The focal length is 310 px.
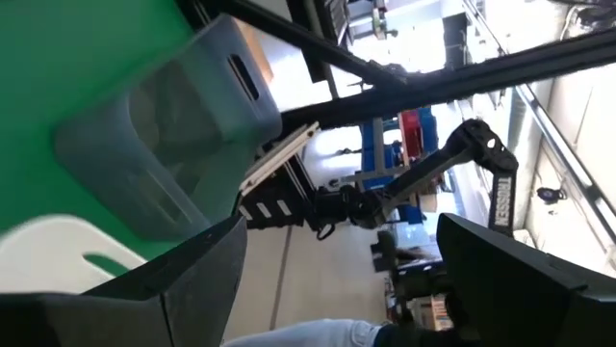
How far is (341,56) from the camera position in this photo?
378 millimetres

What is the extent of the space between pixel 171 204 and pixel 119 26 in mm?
183

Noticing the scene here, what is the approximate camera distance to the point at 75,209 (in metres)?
0.22

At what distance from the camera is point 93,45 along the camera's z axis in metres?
0.25

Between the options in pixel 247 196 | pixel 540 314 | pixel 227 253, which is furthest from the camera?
pixel 247 196

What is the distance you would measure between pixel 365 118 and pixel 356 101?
2.6 cm

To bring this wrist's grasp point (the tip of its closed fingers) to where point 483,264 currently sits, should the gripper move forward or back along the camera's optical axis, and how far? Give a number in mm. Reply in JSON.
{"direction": "back", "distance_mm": 29}

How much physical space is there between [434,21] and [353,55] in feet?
14.61

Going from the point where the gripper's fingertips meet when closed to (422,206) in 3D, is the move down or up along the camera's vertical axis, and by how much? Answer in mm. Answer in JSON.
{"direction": "down", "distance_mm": 300}

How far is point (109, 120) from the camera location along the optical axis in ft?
0.61

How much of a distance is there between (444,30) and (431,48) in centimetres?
26.0

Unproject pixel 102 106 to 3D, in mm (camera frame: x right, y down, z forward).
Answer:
(-131, -44, 195)

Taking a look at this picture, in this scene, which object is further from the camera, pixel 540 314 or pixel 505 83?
pixel 505 83

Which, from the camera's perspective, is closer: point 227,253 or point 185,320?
point 185,320

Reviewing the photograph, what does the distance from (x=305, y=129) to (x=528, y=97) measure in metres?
3.41

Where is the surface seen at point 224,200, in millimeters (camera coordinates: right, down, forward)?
(-91, 26, 331)

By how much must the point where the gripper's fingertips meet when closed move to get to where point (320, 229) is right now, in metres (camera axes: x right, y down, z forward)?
(0.012, 0.092, 0.540)

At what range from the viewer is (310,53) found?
38.0 centimetres

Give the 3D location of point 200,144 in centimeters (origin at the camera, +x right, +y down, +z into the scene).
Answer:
(-12.6, -3.7, 35.6)

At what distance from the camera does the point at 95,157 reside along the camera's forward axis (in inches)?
7.83

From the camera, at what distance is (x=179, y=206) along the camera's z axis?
0.21 metres

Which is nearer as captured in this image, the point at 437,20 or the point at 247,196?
the point at 247,196

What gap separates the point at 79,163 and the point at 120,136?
0.05 m

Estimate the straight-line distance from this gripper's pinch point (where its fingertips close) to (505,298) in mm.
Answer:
52

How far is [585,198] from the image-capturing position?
7.769 ft

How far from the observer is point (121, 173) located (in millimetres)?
201

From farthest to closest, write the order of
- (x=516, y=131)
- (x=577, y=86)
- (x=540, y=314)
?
(x=516, y=131), (x=577, y=86), (x=540, y=314)
